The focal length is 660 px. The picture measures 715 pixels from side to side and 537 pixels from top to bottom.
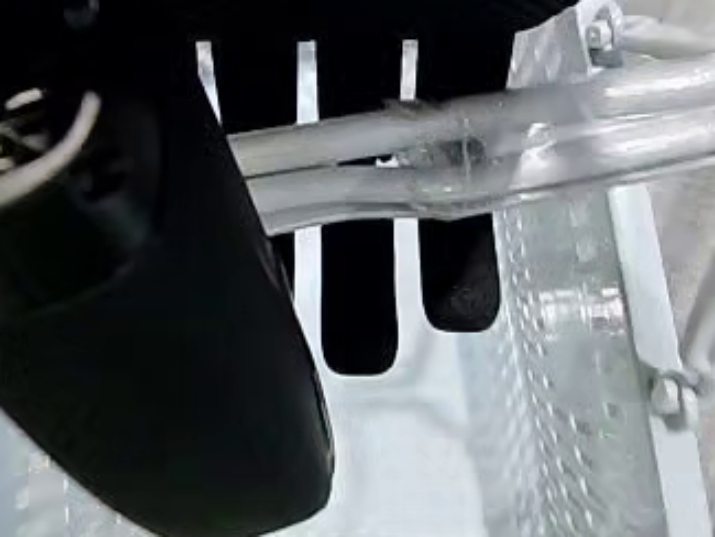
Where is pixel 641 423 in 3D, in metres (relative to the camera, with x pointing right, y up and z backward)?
(0.098, -0.054, -0.241)

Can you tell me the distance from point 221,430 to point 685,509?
20.6cm

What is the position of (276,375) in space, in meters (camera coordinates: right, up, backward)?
(-0.010, -0.012, -0.077)

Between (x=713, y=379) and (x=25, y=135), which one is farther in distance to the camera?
(x=713, y=379)

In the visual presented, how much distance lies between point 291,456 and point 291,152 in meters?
0.042

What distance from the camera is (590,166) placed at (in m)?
0.110

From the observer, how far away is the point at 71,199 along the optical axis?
0.180 feet

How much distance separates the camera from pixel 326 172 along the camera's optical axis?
0.096 metres

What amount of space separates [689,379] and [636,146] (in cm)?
15.9

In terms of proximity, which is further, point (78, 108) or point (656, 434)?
point (656, 434)

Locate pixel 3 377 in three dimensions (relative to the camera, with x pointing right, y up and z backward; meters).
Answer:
(-0.035, -0.011, -0.063)

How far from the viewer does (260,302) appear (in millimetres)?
73

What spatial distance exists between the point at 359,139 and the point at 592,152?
3.8cm

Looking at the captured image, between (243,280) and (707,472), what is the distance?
2.189 feet

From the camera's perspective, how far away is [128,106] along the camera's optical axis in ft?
0.192

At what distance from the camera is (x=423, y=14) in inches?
2.98

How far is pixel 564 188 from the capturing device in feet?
0.362

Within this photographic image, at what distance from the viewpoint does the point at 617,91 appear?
0.312 ft

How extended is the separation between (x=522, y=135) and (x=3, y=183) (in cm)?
7.8

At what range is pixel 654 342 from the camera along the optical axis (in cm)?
23.3

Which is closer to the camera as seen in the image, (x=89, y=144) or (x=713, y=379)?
(x=89, y=144)
